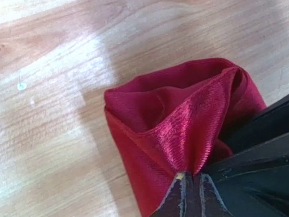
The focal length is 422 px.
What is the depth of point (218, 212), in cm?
10.7
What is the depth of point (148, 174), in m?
0.162
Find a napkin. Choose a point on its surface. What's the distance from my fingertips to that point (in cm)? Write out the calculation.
Where the fingertips would meet: at (193, 186), depth: about 14.9 cm
Napkin: at (174, 124), depth: about 15.0 cm
Ahead = object depth - fingertip depth = 15.0 - 14.9 = 0.1 cm
Right of the fingertips: about -0.7 cm
Down from the fingertips: about -2.2 cm
Straight-line distance = sqrt(ahead^2 + right^2 + down^2) = sqrt(0.1^2 + (-0.7)^2 + (-2.2)^2) = 2.3 cm
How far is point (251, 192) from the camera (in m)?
0.142
